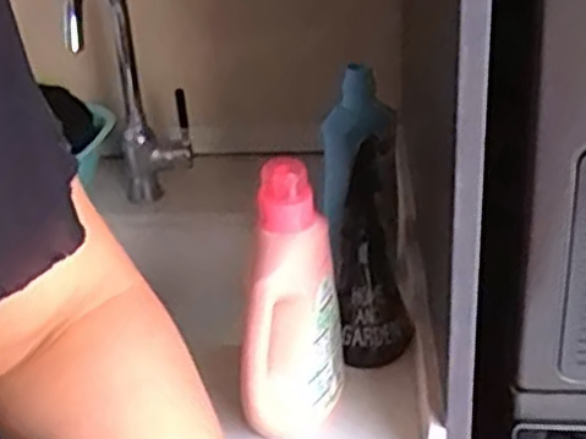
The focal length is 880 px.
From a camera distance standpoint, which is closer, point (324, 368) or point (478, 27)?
point (478, 27)

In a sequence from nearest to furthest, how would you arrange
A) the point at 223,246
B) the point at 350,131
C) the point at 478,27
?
1. the point at 478,27
2. the point at 350,131
3. the point at 223,246

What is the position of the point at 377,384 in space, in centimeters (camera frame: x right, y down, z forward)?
(7.9, 15.5, 82.2)

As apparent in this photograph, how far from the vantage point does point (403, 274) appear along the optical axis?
918 millimetres

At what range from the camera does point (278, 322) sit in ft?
2.309

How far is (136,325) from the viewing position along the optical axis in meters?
0.371

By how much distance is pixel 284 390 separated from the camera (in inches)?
28.13

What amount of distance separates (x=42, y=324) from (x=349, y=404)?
1.625 ft

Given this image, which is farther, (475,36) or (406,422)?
(406,422)

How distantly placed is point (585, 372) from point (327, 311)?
0.211m

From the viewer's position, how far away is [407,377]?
821 millimetres

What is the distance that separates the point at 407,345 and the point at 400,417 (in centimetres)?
7.7

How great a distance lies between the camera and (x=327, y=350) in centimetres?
75.4

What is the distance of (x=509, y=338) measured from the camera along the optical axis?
26.71 inches

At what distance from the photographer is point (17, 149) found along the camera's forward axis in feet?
0.950

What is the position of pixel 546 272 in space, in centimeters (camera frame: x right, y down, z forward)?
(18.4, 3.8, 63.9)

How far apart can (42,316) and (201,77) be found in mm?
1089

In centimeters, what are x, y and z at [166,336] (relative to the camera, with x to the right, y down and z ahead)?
(-5.5, 5.1, 38.0)

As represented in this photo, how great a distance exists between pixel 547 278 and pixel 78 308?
39.1 cm

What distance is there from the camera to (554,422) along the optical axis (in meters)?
0.697

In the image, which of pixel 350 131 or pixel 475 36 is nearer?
pixel 475 36

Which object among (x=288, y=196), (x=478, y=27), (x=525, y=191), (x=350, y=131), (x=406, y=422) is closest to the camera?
(x=478, y=27)

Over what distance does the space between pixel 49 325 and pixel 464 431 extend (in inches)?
16.69
